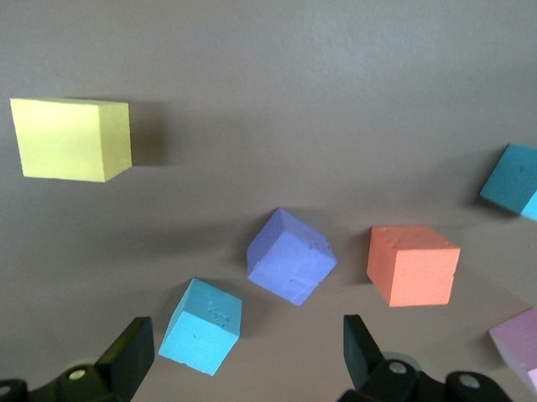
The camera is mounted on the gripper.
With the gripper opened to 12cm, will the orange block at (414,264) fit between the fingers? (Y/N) Y
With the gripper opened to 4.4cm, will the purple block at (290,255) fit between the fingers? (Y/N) N
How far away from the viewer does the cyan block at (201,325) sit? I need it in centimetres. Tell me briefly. The cyan block at (201,325) has a depth from the camera of 30.9cm.
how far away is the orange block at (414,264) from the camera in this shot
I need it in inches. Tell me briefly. In this image, the depth of the orange block at (414,264) is roughly 11.7in.
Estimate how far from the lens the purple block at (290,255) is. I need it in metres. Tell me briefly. Measured from the camera, the purple block at (290,255) is 0.290m away.
